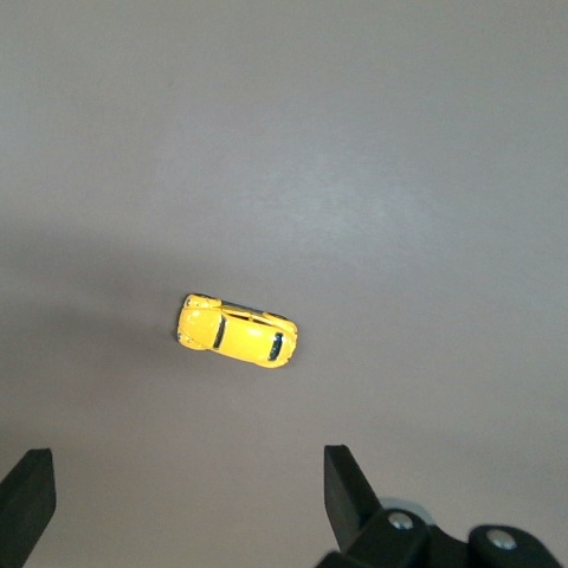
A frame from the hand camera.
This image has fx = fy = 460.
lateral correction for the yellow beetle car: 2.2 cm to the right
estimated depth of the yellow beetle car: 37.5 cm
